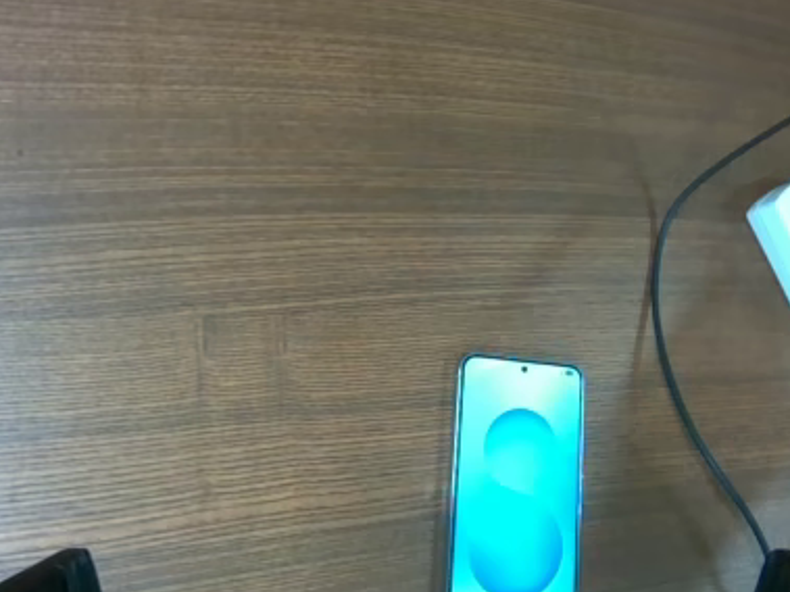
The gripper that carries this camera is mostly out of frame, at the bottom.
lateral correction for the phone: Right: 1.5 inches.
camera range to the phone: 13.3 inches.
